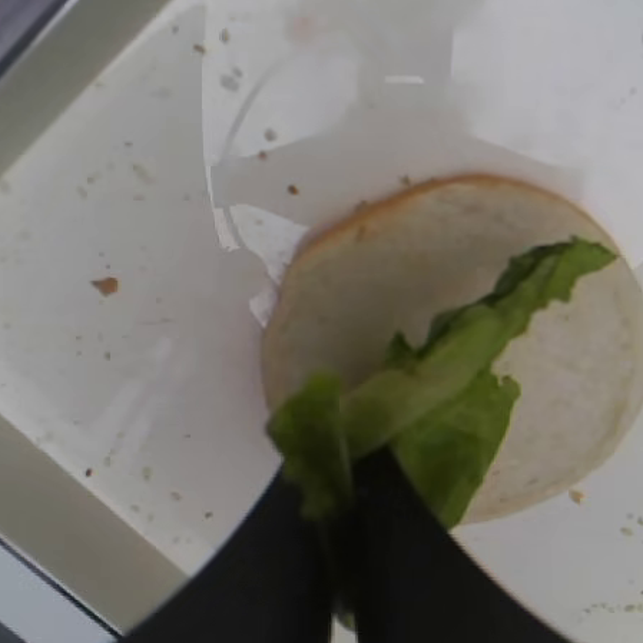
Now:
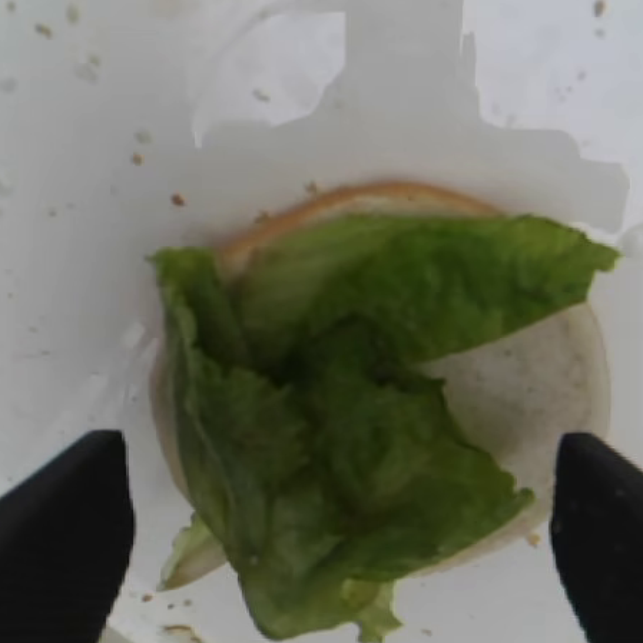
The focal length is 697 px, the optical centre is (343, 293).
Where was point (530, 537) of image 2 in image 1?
[573, 493]
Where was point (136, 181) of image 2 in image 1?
[260, 172]
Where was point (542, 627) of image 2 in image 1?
[581, 578]
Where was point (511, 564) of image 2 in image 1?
[557, 517]
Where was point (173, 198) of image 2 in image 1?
[290, 188]
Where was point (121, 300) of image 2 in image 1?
[237, 274]
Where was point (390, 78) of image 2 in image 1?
[476, 90]
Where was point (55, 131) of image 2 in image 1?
[197, 130]
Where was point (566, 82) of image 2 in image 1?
[619, 95]
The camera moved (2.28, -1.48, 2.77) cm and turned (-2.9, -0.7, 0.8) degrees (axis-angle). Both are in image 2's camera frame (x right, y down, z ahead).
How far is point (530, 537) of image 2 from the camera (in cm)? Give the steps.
Match in image 1: (573, 493)
Lens distortion: small
With the camera's turn undone = (573, 493) rotated by (2.9, 0.7, -0.8) degrees = (582, 453)
Shift in y = 453 - 537 = -84 px
Pixels from centre = 453 - 293 = 160 px
Depth = (focal length × move down - pixels from centre × move ahead) / shift = (697 × (-1.48) - 160 × 2.77) / (-84) = (-1031.56 - 443.2) / (-84) = -1474.76 / (-84) = 17.6 cm
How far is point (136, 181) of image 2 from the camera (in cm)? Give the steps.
Match in image 1: (260, 172)
Lens distortion: small
With the camera's turn undone = (260, 172) rotated by (2.9, 0.7, -0.8) degrees = (266, 137)
Shift in x = 266 - 136 = 130 px
Pixels from centre = 266 - 343 = -77 px
Depth = (focal length × move right - pixels from centre × move ahead) / shift = (697 × 2.28 - (-77) × 2.77) / 130 = (1589.16 - (-213.29)) / 130 = 1802.45 / 130 = 13.9 cm
